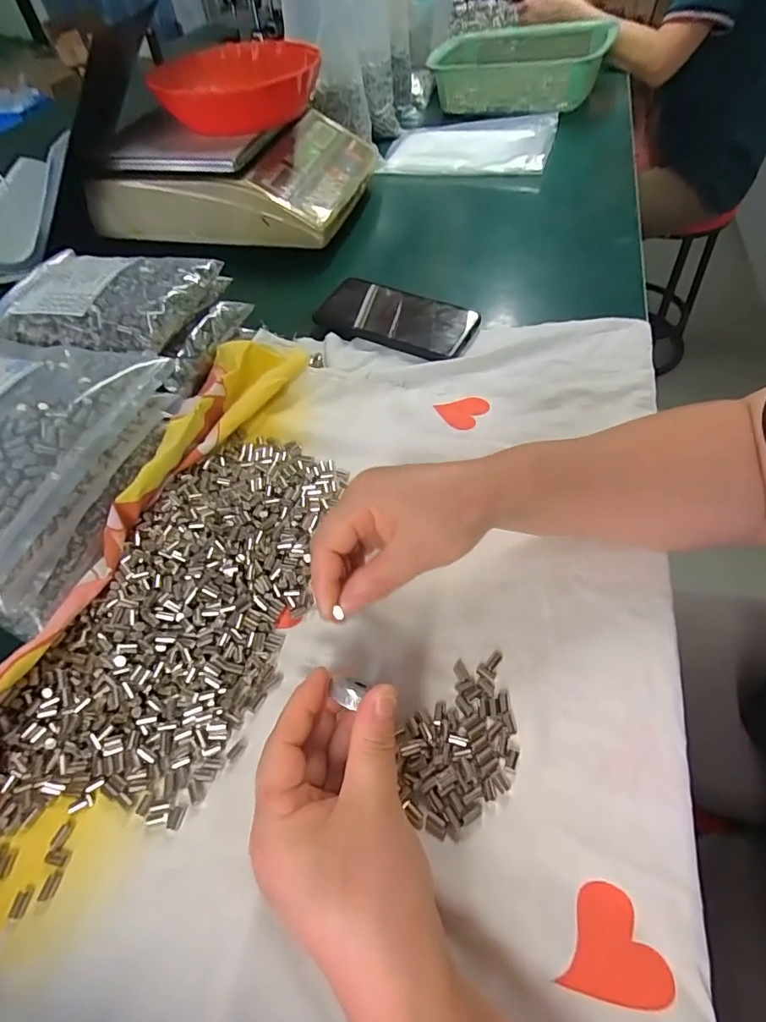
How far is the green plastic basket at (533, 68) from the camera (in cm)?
89.1
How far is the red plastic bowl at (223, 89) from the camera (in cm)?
63.2
